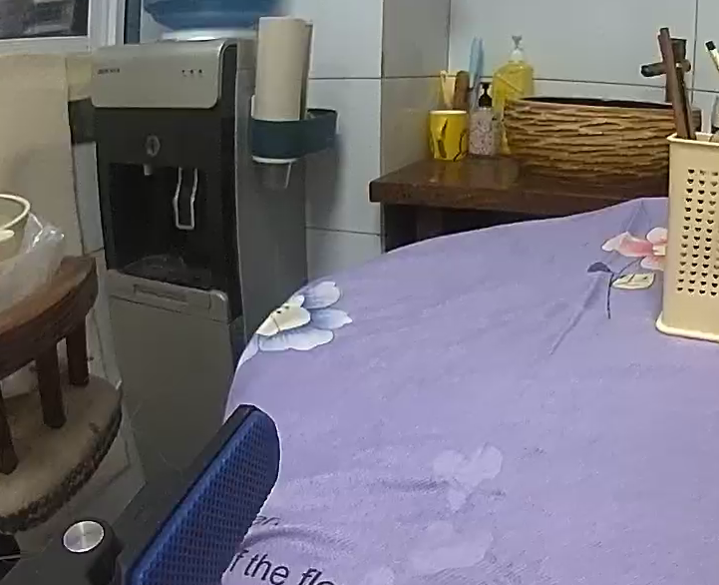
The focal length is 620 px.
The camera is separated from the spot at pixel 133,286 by 110.2cm.
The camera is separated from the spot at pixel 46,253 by 54.7cm.
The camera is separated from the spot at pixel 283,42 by 90.2cm.
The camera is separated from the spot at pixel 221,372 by 107.1cm.
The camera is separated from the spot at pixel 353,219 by 119.3cm.
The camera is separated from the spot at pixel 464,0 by 133.2cm.
